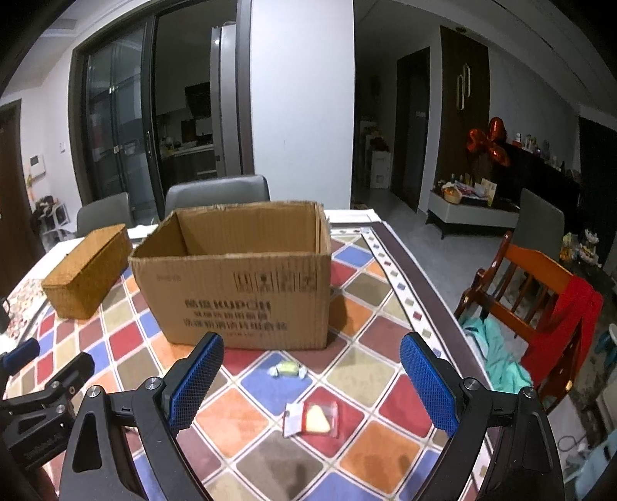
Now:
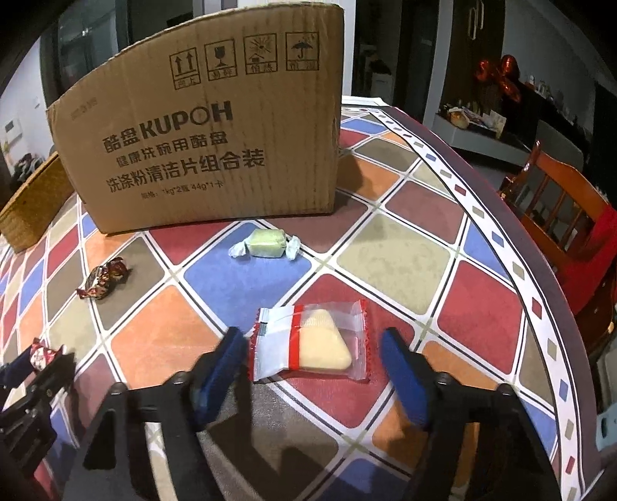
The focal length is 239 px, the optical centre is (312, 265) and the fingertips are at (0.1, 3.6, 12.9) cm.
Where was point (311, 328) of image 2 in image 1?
[311, 414]
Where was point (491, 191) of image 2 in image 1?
[443, 311]
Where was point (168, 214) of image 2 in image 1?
[225, 343]
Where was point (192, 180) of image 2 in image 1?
[244, 331]
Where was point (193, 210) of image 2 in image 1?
[242, 343]
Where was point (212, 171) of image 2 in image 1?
[257, 329]
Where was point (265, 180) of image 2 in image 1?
[287, 336]
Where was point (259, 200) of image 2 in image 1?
[283, 343]
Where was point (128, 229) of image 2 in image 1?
[191, 344]
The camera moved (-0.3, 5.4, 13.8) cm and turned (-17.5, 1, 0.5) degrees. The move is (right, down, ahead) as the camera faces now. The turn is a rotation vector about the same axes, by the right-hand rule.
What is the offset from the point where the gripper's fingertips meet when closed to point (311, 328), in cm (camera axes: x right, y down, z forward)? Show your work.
In image 1: (311, 414)
Lens distortion: too large to triangulate
Depth by eye ≈ 11.2 cm
Right of the camera = (x - centre x) · depth / focal length = (311 - 312) · 11.2 / 239 = 0.0 cm
Down from the camera = (y - centre y) · depth / focal length = (328 - 265) · 11.2 / 239 = 3.0 cm
From the fingertips = (right, down, depth) - fingertips = (0.0, 3.0, 11.2) - (0.1, 3.6, 12.9) = (-0.1, -0.6, -1.7) cm
Between the fingers? maybe
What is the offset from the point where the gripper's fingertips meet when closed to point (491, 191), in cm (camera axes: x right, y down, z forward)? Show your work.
In image 1: (443, 311)
Lens distortion: too large to triangulate
Depth by eye ≈ 21.7 cm
Right of the camera ≈ 21.6 cm
Down from the camera ≈ -9.0 cm
From the fingertips = (right, down, depth) - fingertips = (21.6, -9.0, 21.7) - (0.1, 3.6, 12.9) = (21.5, -12.6, 8.8) cm
Between the fingers? no
